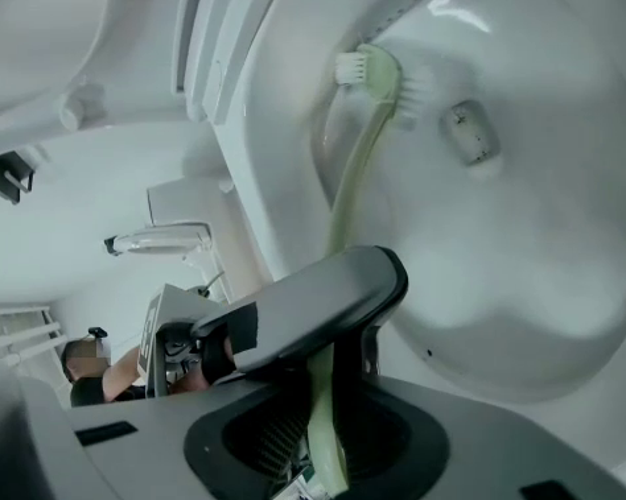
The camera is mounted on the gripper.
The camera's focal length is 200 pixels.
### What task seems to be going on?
Scrubbing a white basin with a brush.

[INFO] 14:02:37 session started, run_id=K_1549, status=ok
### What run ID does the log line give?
The run ID in the log line is K_1549.

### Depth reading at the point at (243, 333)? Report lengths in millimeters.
about 80 millimeters

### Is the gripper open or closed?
The gripper is closed around a pale green handle.

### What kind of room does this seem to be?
It looks like a bathroom with white fixtures.

